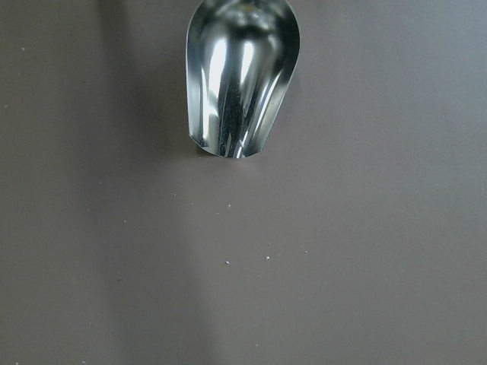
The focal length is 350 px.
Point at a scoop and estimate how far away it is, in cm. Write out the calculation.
Location: (240, 76)
Edges: (186, 79), (291, 79)
Span in pixels = 291 - 186 = 105 px
True span ≈ 9.2 cm
Distance = focal length × true span / span in pixels = 350 × 9.2 / 105 = 30.7 cm
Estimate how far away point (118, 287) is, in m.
0.342
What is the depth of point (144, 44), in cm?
33.4
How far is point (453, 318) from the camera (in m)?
0.348
